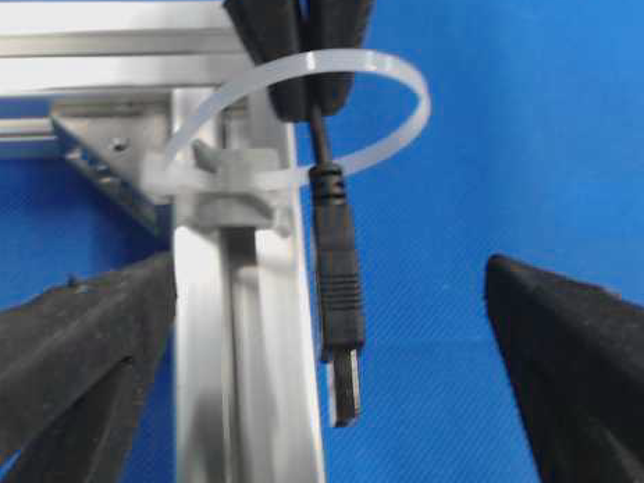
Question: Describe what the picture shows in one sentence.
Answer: A black-handled tool with a thin metal tip is held beside a silver metal frame with a white plastic loop around one bar, above a blue surface, with dark blurry gripper fingers at the left and right edges.

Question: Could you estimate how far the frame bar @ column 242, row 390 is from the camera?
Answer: about 7.3 in

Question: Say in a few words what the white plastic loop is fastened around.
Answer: A silver metal frame bar

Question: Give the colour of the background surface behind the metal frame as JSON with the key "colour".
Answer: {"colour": "blue"}

